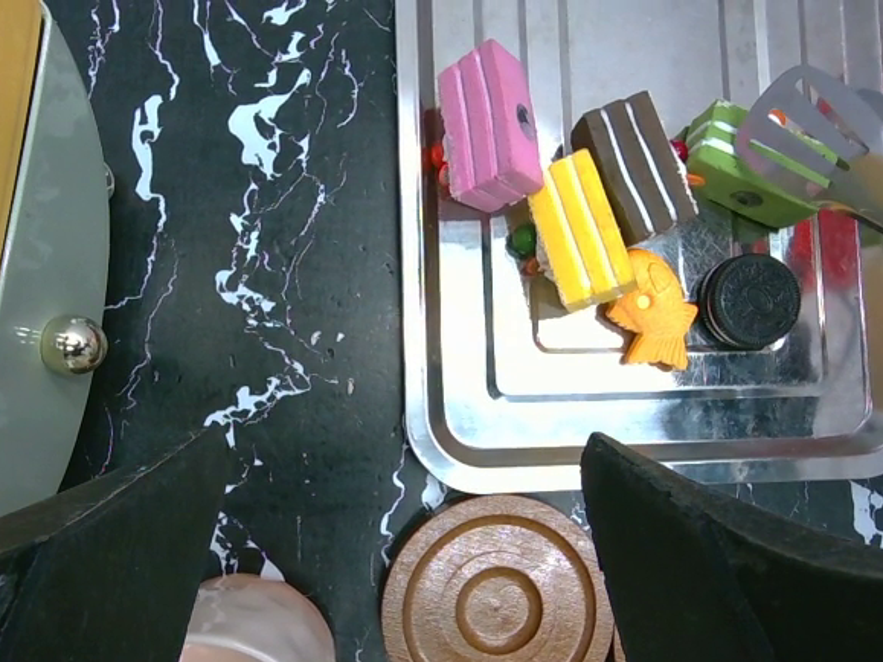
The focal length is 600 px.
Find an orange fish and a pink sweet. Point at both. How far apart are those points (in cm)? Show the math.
Orange fish: pixel (655, 311), depth ≈ 28.1 cm
Pink sweet: pixel (485, 99), depth ≈ 25.7 cm
Gap in the image plane ≈ 12.2 cm
Depth gap = 28.1 - 25.7 = 2.4 cm
Distance = sqrt(gap in the image plane^2 + depth gap^2) = sqrt(12.2^2 + 2.4^2) = 12.4 cm
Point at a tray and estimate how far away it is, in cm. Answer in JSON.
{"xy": [513, 380], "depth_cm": 29.1}
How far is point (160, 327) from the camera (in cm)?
28.3
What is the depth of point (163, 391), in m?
0.281
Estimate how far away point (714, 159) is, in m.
0.275
